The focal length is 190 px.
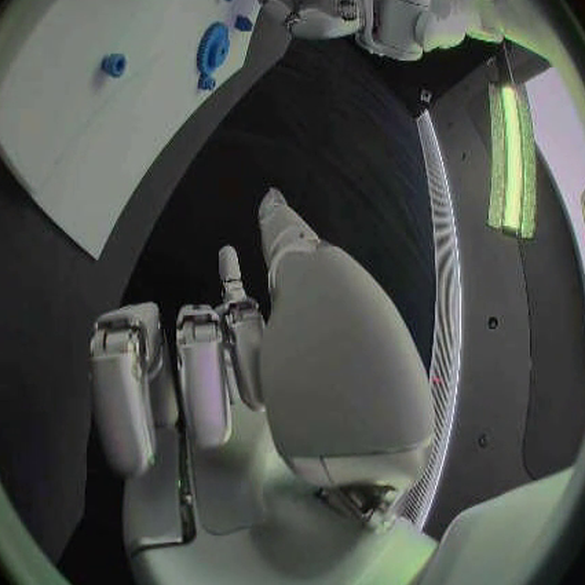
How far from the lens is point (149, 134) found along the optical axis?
145mm

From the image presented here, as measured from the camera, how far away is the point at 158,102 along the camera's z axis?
0.428ft

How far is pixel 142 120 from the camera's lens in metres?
0.122

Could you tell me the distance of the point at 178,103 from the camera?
165 mm

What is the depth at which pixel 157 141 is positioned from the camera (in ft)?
0.551

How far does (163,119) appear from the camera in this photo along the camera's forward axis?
0.155 meters

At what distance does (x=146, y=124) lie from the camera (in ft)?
0.432
